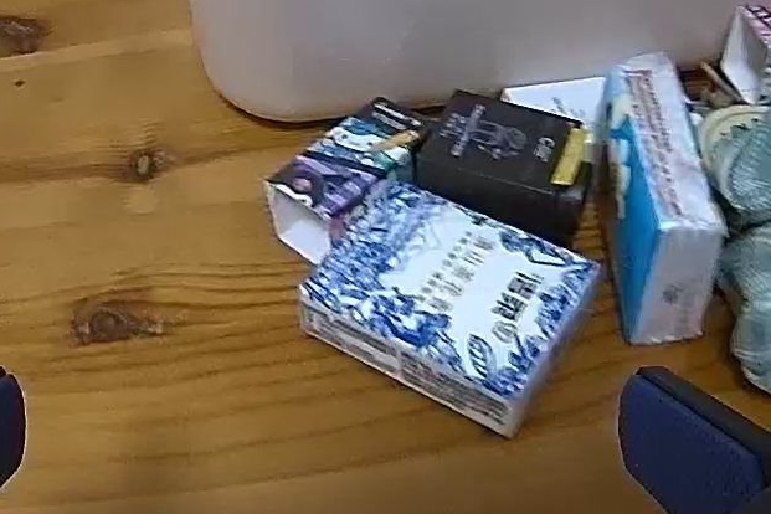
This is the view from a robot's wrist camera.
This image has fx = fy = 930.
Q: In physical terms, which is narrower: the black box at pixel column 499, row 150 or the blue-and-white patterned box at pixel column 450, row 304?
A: the black box
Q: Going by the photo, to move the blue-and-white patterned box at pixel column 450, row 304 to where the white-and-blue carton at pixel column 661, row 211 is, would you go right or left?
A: right
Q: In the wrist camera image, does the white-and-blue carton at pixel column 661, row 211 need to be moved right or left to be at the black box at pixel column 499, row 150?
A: left
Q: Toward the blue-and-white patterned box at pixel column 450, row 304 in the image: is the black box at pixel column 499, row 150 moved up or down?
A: down
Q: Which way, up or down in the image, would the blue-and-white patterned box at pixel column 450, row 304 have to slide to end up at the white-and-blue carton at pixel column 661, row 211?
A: up
